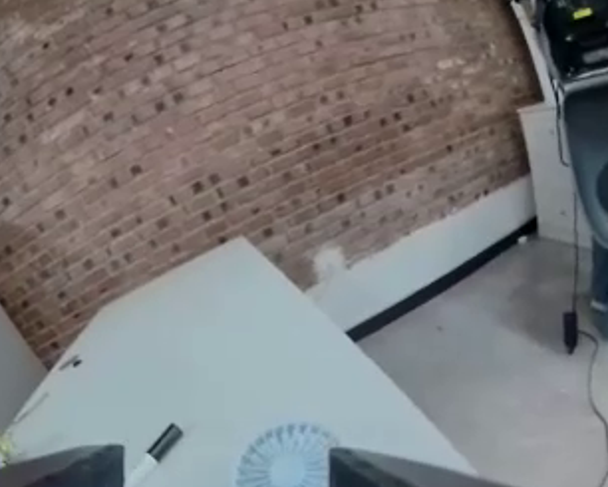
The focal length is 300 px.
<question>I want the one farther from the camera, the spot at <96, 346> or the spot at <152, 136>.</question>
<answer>spot at <152, 136></answer>
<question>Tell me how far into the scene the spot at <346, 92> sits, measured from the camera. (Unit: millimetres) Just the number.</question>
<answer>1340</answer>
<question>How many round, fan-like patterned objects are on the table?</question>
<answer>Just one.</answer>
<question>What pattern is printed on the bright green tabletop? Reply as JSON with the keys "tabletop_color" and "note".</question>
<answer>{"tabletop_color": "white", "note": "The tabletop is not bright green; it is a plain white surface with no printed pattern visible."}</answer>
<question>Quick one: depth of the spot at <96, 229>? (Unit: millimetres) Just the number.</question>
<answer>1029</answer>
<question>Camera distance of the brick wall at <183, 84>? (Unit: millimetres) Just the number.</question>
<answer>1090</answer>
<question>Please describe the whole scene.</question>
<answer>A white table stands in front of a brick wall, with a marker and a round, pale blue fan-like object near its front. Dark gripper fingers show at the bottom edge of the view. To the right there is a grey floor with a black cable on it, and some furniture and dark equipment at the edge.</answer>
